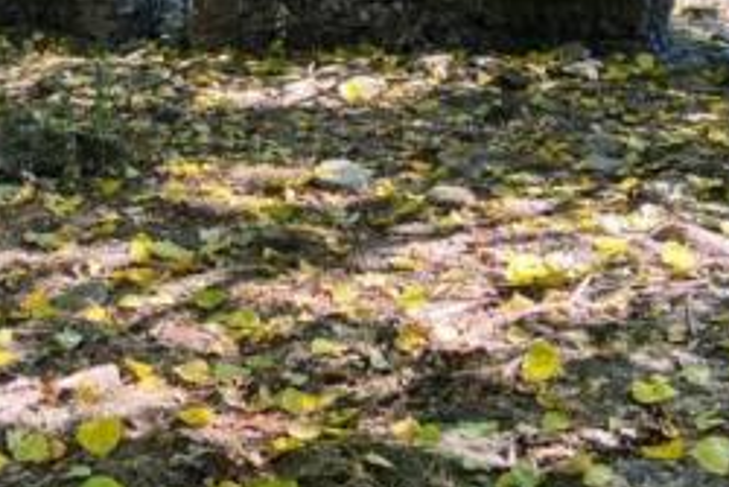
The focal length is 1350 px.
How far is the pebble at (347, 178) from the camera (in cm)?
499.2
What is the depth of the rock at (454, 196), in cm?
465.6
